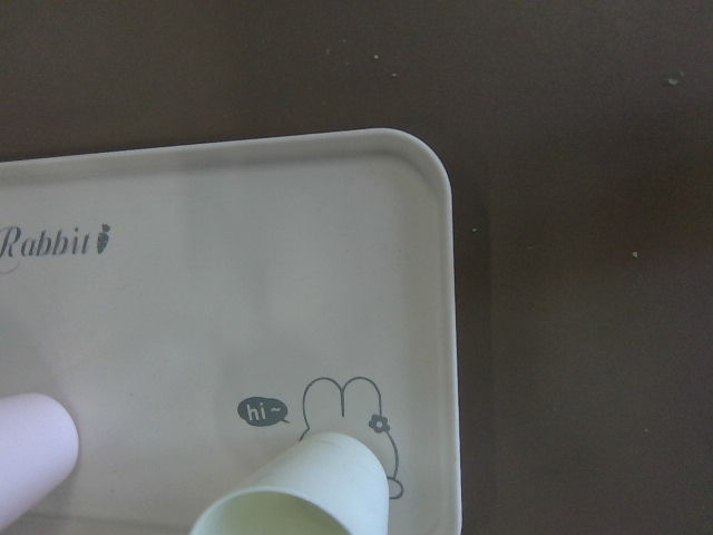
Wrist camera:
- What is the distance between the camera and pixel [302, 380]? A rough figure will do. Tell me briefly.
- The camera sees pixel [302, 380] at a depth of 27 cm.
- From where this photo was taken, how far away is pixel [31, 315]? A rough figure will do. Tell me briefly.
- The camera sees pixel [31, 315] at a depth of 30 cm.
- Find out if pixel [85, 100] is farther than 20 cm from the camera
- Yes
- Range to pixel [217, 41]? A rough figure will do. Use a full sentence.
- Seen from the camera, pixel [217, 41] lies at a depth of 27 cm.
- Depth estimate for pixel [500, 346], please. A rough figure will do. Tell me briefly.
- The camera depth at pixel [500, 346] is 25 cm.
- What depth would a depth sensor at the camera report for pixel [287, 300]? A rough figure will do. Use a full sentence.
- In this image, the depth of pixel [287, 300] is roughly 27 cm.
